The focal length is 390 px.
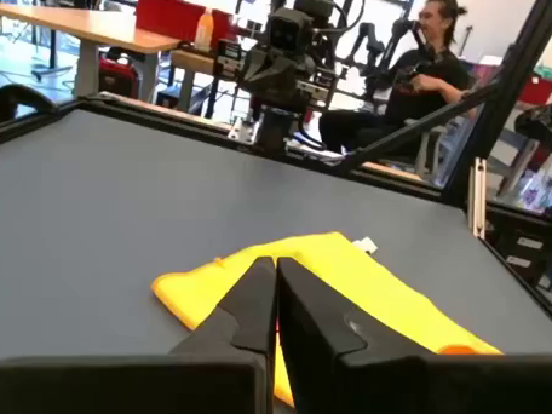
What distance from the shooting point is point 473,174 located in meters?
0.735

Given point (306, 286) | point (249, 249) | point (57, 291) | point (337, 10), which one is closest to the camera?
point (306, 286)

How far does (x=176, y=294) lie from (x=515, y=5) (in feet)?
12.124

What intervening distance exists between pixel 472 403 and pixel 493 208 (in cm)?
87.1

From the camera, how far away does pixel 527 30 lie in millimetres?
660

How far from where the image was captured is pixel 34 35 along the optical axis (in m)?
3.403

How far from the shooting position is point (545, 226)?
2.667ft

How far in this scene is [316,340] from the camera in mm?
69

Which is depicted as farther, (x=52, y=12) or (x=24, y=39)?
(x=24, y=39)

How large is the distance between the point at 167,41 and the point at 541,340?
5.909ft

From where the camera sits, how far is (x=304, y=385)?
3.04 inches

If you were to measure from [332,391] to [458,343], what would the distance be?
38.0 cm

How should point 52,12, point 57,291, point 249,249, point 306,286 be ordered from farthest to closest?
point 52,12 → point 249,249 → point 57,291 → point 306,286

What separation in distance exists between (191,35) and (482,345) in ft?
6.363

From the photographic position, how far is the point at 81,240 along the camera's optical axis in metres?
0.364

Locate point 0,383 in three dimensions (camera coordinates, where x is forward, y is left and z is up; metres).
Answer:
(0.033, 0.025, -0.016)

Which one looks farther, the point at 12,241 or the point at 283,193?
the point at 283,193

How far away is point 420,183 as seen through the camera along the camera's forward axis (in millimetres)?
813

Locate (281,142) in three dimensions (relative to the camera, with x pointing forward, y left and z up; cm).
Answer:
(73.9, -0.8, 12.1)

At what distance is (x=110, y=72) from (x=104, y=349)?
2.296 metres

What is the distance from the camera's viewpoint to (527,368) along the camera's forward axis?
3.7 centimetres

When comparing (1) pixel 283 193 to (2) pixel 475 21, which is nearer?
(1) pixel 283 193

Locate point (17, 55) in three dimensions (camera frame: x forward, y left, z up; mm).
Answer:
(3138, 2218, 1307)
